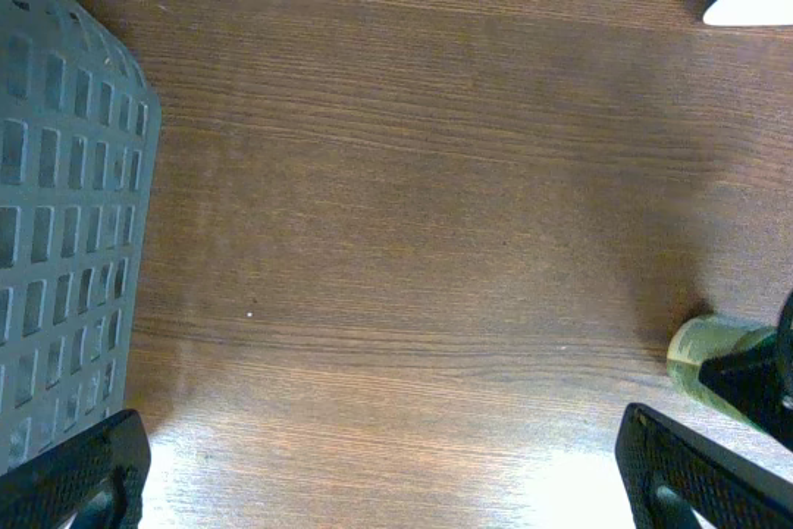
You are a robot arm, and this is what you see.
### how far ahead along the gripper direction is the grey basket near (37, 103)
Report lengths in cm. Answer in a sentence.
The approach-axis offset between the TCP and the grey basket near (37, 103) is 15.3 centimetres.

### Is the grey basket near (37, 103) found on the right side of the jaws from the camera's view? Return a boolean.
False

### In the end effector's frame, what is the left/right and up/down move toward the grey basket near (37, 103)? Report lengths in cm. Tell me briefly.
You'd move 15.8 centimetres to the left and 4.4 centimetres up.

